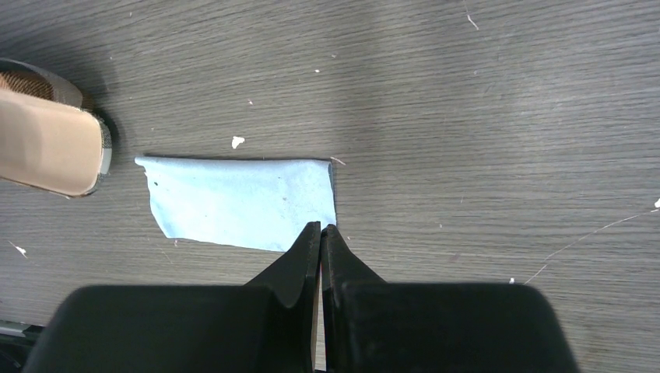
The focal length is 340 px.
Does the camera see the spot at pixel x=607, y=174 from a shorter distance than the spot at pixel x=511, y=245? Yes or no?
Yes.
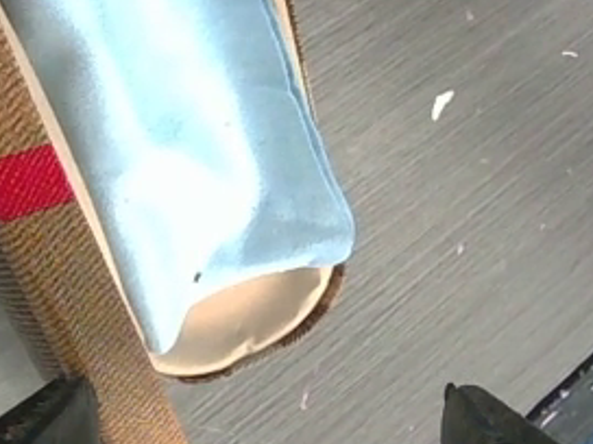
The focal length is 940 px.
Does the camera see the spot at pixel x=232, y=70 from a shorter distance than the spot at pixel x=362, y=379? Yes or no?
Yes.
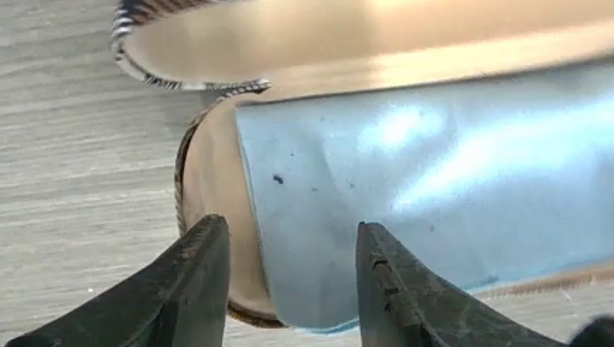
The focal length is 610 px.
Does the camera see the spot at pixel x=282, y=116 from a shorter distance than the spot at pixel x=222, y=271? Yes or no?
No.
